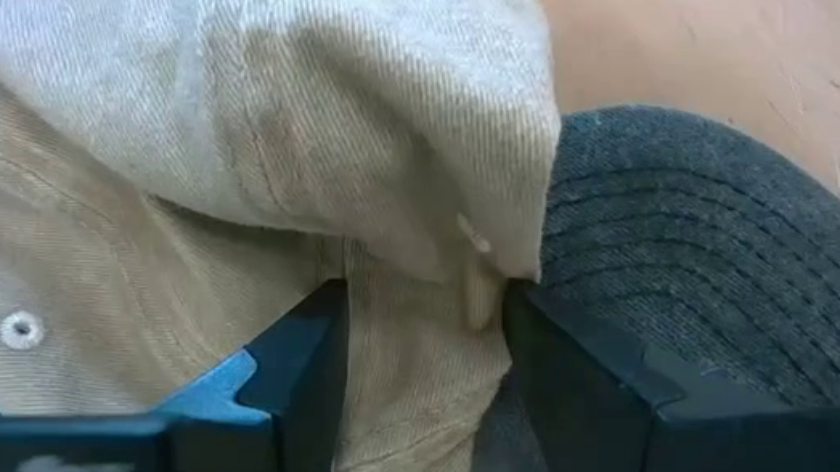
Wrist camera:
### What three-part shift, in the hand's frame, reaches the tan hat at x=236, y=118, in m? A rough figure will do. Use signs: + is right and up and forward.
[-0.04, 0.04, 0.00]

